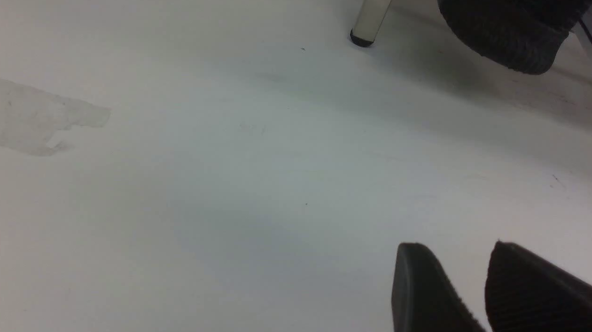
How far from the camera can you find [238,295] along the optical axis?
20.6cm

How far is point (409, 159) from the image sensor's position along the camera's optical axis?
0.31m

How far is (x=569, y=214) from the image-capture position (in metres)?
0.32

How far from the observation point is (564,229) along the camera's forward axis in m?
0.31

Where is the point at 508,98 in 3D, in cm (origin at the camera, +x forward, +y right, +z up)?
(41.4, 20.6, 6.6)

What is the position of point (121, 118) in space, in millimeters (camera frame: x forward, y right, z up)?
(256, -104, 29)

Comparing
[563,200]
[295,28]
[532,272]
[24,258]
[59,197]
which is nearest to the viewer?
[532,272]

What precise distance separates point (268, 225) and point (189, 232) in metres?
0.04

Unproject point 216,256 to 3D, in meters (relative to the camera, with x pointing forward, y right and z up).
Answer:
(0.215, -0.040, -0.046)

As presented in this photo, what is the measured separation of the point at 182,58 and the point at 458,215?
0.732ft

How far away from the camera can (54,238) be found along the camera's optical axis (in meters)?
0.20

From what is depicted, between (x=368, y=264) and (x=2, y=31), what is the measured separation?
273 millimetres

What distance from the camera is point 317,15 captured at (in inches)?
16.07

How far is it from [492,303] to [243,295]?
125mm

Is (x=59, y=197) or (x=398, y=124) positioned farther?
(x=398, y=124)

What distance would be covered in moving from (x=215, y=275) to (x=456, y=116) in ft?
0.84

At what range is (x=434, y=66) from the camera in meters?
0.41

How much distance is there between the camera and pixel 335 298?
22.0cm

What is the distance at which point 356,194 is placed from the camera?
273mm

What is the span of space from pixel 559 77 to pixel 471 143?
8.87 inches

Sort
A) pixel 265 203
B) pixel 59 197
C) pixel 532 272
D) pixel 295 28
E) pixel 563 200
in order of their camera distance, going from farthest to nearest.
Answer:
pixel 295 28 > pixel 563 200 > pixel 265 203 > pixel 59 197 > pixel 532 272

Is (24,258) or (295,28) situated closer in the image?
(24,258)

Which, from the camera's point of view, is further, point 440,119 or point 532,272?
point 440,119
